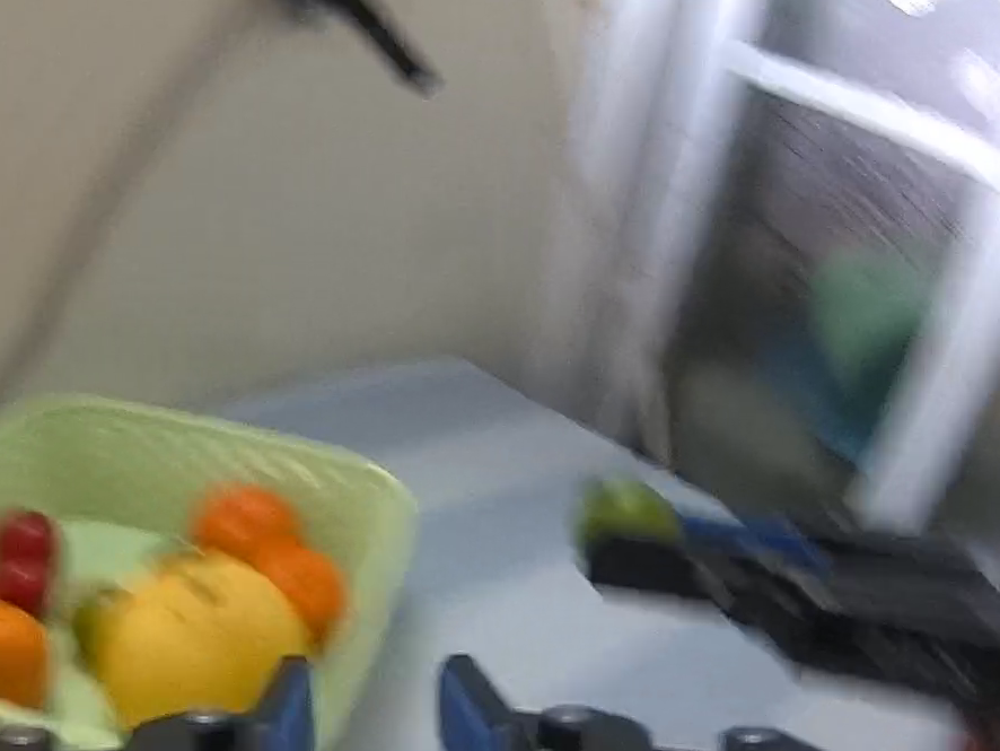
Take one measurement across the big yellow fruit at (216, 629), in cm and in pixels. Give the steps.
Real span ≈ 6.0 cm
Edges: (102, 690), (286, 592)
Apparent span = √((286 - 102)² + (690 - 592)²) = 208 px
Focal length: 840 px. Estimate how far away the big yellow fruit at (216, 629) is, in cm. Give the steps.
Distance = focal length · real span / apparent span = 840 · 6.0 / 208 = 24.2 cm
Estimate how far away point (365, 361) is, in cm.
52.9
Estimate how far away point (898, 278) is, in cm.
45.1
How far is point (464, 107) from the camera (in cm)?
47.8
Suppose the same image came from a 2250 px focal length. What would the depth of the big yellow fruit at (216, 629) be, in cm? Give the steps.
Distance = focal length · real span / apparent span = 2250 · 6.0 / 208 = 64.9 cm
